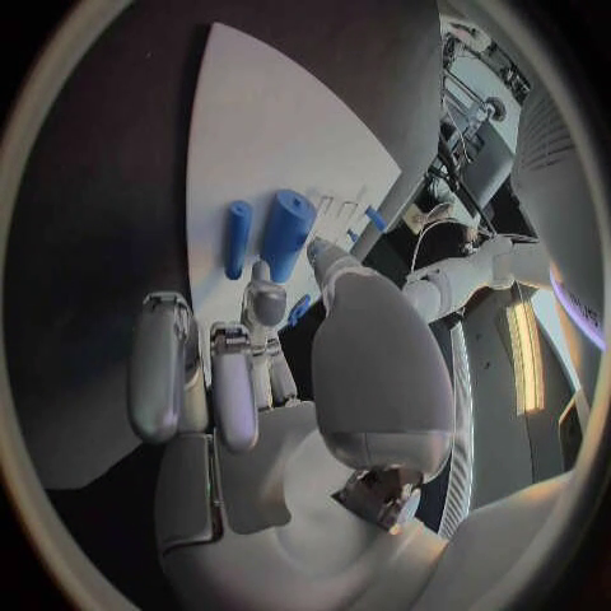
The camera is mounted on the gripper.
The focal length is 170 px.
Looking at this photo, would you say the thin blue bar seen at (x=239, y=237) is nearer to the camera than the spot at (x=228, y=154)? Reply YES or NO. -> NO
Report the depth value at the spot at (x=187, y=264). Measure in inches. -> Around 4.1 in
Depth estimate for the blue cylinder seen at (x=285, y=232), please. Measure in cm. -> Around 11.7 cm
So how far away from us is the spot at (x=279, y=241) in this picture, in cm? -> Around 12.3 cm
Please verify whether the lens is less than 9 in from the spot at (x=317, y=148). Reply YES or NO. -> YES
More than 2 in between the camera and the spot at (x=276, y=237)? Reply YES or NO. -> YES
